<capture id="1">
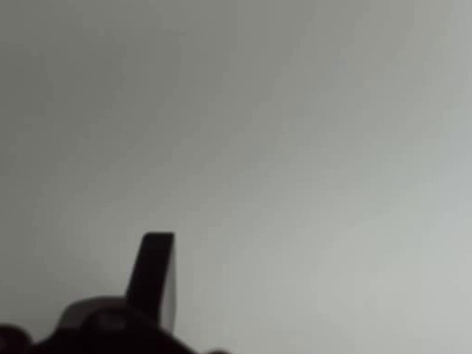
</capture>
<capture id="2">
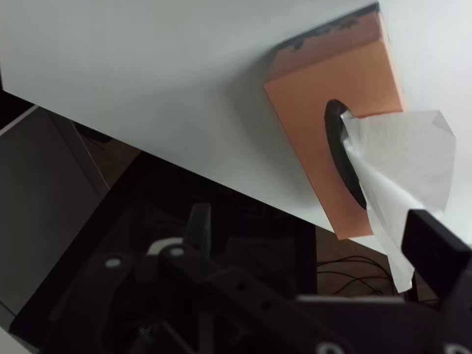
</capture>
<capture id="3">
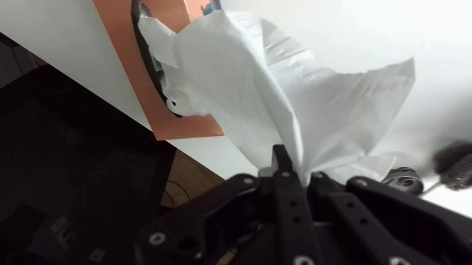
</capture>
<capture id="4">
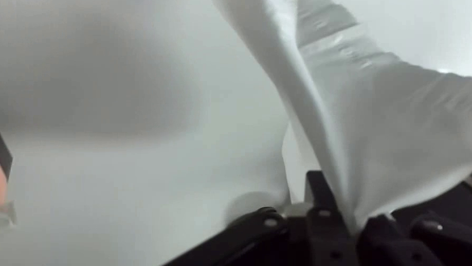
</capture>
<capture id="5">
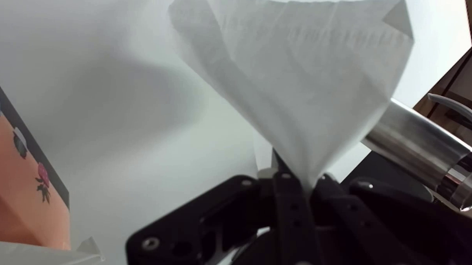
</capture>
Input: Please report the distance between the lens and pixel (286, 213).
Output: 3.7 inches.
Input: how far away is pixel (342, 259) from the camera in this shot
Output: 3.3 inches.
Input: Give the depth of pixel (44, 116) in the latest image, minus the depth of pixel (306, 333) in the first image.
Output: -10.0 inches.
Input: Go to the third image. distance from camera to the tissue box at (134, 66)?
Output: 14.1 inches.
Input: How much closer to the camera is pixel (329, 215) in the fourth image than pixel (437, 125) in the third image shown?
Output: 12.1 inches.
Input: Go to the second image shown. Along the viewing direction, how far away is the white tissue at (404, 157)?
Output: 13.0 inches.
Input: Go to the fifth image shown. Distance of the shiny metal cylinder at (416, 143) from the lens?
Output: 16.4 inches.
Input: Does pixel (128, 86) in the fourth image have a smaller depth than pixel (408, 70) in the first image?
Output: Yes.
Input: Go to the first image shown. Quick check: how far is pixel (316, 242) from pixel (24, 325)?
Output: 10.3 inches.
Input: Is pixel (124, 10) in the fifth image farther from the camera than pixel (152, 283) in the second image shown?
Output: Yes.
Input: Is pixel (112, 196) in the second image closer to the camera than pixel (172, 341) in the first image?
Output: No.
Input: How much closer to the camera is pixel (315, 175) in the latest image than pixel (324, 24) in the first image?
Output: 14.1 inches.
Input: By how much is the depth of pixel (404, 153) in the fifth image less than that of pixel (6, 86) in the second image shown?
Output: 7.2 inches.
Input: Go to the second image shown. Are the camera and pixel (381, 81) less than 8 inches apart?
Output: No.
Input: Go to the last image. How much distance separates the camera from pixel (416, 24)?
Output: 19.4 inches.
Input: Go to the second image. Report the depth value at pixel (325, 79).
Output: 13.1 inches.
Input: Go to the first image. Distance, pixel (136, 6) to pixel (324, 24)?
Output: 5.4 inches.
